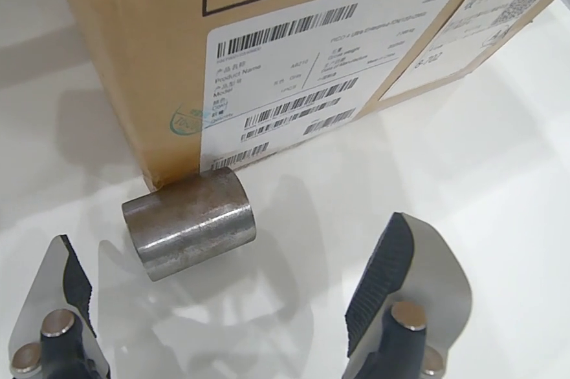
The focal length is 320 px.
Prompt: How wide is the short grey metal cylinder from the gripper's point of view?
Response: 0.052 m

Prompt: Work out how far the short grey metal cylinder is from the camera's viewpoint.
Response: 0.136 m

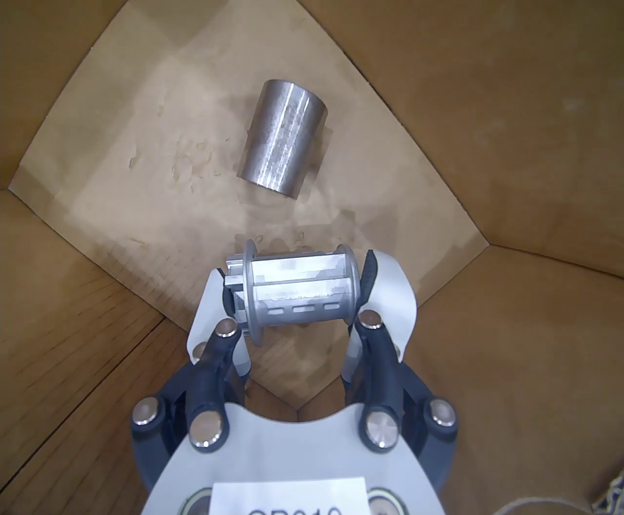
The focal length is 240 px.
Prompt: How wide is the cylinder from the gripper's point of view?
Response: 0.039 m

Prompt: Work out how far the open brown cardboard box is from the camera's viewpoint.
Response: 0.087 m

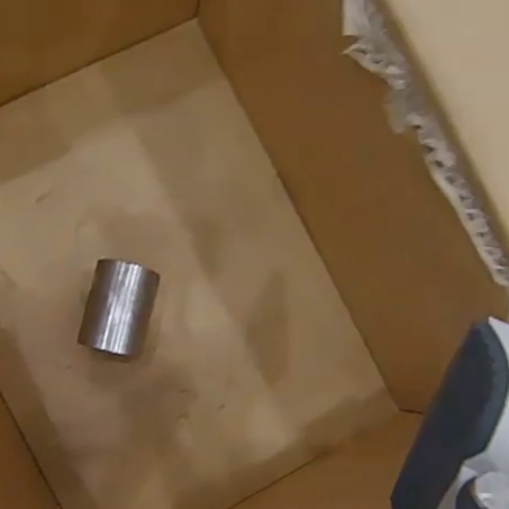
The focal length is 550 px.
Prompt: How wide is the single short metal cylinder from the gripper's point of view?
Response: 0.037 m

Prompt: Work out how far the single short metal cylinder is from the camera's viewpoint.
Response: 0.296 m

